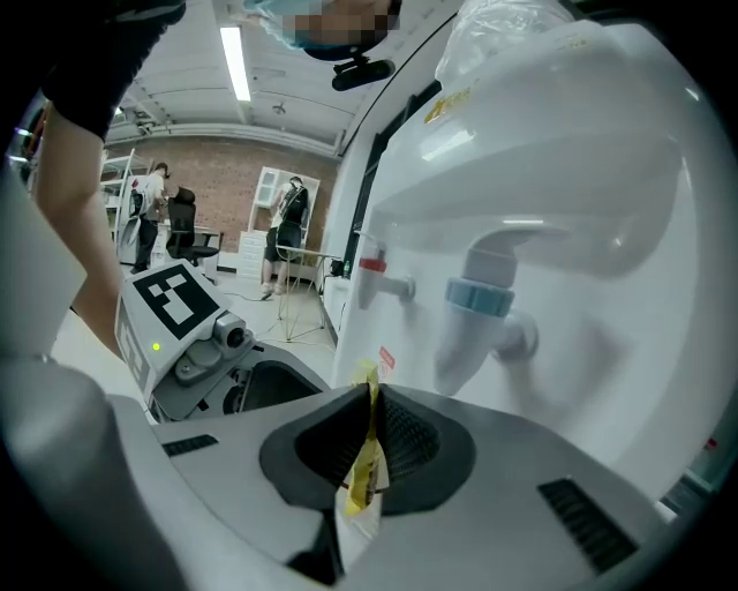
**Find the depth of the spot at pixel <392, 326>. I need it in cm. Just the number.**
19.8

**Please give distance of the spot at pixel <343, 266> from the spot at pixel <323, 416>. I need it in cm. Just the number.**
241.1

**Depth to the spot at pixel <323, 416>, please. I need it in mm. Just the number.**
66

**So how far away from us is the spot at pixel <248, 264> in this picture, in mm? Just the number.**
2424

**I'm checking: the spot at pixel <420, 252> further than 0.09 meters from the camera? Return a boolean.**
True

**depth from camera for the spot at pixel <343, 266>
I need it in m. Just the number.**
2.394

